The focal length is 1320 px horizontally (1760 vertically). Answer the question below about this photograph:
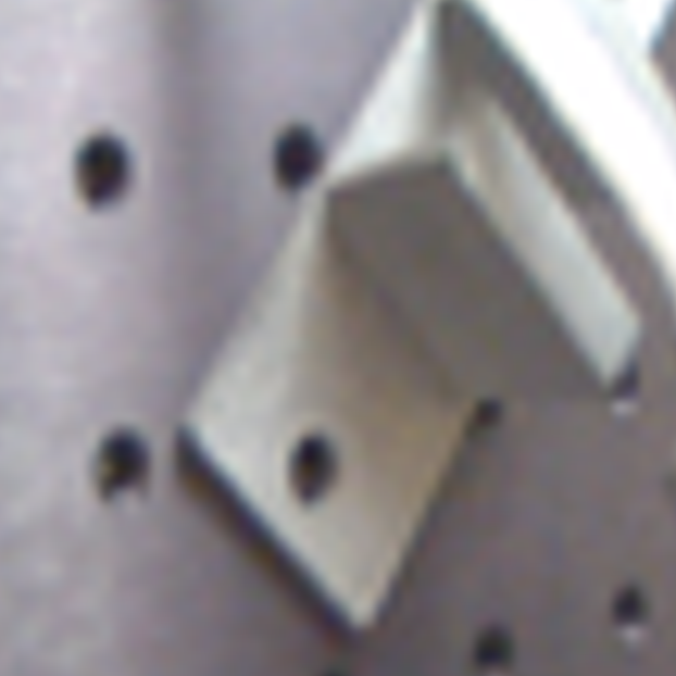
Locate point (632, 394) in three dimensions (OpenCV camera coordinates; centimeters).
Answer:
(4.2, 0.6, 18.4)

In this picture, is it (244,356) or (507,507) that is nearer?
(244,356)

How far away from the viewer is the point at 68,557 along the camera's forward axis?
140 millimetres

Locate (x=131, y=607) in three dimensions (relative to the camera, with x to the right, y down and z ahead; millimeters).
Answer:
(-23, 22, 143)

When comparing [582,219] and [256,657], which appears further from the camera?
[582,219]

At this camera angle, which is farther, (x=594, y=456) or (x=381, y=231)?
(x=594, y=456)

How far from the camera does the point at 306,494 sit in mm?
159

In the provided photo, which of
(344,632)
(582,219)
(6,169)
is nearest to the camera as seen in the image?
(6,169)

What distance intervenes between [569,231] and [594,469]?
0.045 m

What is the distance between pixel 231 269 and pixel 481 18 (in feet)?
0.122

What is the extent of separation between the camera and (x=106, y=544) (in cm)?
14.2

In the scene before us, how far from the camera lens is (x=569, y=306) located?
0.458 feet

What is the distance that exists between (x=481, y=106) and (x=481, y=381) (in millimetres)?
33

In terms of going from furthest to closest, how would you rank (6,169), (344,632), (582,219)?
(582,219) > (344,632) > (6,169)

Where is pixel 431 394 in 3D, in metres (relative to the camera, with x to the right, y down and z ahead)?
(0.011, 0.005, 0.161)

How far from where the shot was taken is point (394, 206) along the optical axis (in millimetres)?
144

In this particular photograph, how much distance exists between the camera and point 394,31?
0.163m

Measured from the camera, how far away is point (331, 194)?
0.151 meters

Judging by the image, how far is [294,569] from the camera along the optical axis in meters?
0.154

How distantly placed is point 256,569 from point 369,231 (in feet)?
0.105

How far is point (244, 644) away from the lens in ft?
0.492

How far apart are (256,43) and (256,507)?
4.0 cm

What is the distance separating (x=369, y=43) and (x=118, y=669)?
2.51 inches
